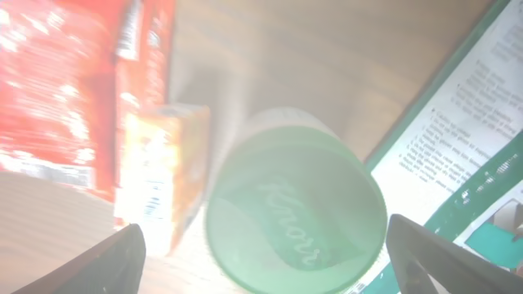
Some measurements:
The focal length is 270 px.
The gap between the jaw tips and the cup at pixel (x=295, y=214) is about 0.7 inches.
